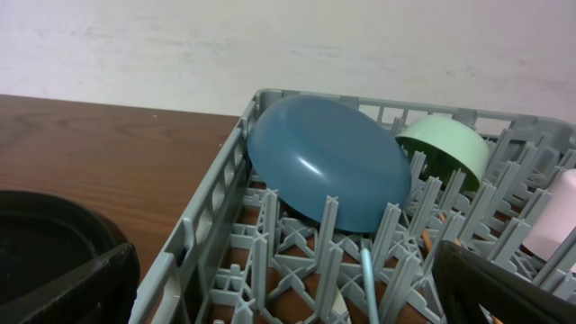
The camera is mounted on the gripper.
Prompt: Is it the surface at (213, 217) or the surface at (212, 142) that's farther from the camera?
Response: the surface at (212, 142)

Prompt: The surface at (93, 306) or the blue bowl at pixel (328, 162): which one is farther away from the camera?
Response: the blue bowl at pixel (328, 162)

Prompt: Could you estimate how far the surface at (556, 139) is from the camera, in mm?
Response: roughly 445 mm

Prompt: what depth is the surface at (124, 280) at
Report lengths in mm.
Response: roughly 77 mm

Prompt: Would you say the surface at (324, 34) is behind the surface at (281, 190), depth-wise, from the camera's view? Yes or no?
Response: yes

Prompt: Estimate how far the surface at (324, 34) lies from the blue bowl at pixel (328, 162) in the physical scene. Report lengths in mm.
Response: roughly 346 mm

